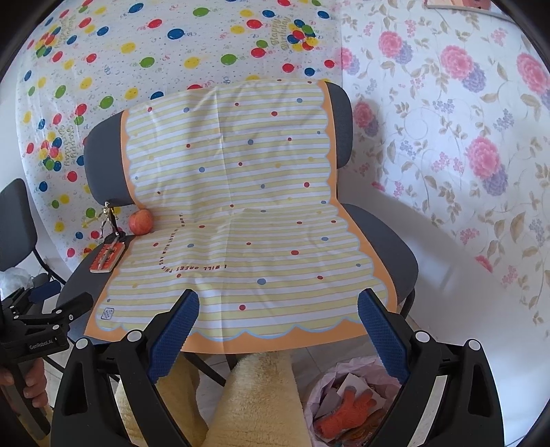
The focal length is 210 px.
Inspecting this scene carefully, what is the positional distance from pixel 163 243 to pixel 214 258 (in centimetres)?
16.8

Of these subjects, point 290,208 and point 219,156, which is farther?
point 290,208

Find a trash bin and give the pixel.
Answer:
[323,388]

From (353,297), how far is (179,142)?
1.651 ft

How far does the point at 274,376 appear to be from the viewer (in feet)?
1.05

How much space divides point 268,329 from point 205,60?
761 millimetres

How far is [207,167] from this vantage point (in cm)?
48.6

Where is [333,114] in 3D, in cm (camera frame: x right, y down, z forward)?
(15.0, -32.1, 48.9)

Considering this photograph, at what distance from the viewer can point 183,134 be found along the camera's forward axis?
43.8 cm

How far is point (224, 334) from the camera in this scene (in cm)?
28.7

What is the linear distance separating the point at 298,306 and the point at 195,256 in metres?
0.23

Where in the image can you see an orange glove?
(347,412)

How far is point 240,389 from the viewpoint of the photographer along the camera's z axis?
0.982ft

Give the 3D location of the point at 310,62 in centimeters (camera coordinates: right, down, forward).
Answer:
(12.8, -66.4, 61.1)

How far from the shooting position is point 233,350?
0.28 metres

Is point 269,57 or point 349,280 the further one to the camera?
point 269,57

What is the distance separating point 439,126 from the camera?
0.42 meters

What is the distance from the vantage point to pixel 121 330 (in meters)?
0.26

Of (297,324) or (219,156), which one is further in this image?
(219,156)
